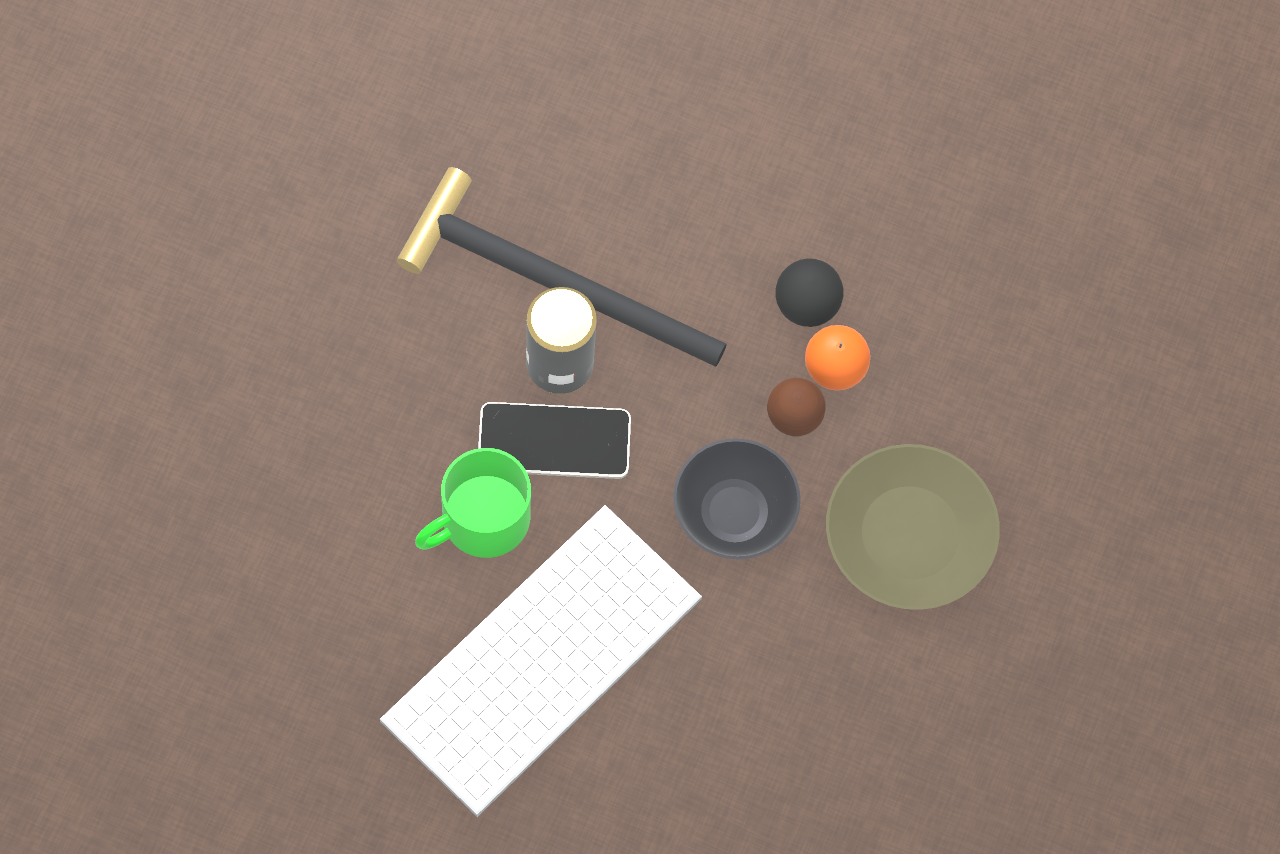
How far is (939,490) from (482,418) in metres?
0.45

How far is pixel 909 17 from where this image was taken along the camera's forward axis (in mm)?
3602

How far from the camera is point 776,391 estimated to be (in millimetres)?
3409

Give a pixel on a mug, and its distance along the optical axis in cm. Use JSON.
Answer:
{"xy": [482, 505], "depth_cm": 340.3}

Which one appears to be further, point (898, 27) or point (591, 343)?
point (898, 27)

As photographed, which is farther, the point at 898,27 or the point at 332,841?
the point at 898,27

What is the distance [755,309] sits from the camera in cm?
348.6

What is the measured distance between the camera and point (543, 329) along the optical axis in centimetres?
334.0

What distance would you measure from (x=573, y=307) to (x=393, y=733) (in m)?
0.44

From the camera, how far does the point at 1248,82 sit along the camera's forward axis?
359.0cm

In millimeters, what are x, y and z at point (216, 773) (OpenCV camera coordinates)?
(-396, 324, 3308)

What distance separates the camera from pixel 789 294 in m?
3.43

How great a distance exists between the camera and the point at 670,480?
134.74 inches

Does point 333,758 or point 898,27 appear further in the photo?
point 898,27

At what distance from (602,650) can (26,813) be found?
55.8 centimetres

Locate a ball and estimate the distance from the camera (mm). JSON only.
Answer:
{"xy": [796, 407], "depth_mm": 3394}

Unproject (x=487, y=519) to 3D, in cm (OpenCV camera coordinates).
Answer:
(-14.7, 8.9, 339.8)

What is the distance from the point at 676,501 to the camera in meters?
3.37

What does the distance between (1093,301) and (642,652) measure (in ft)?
1.91
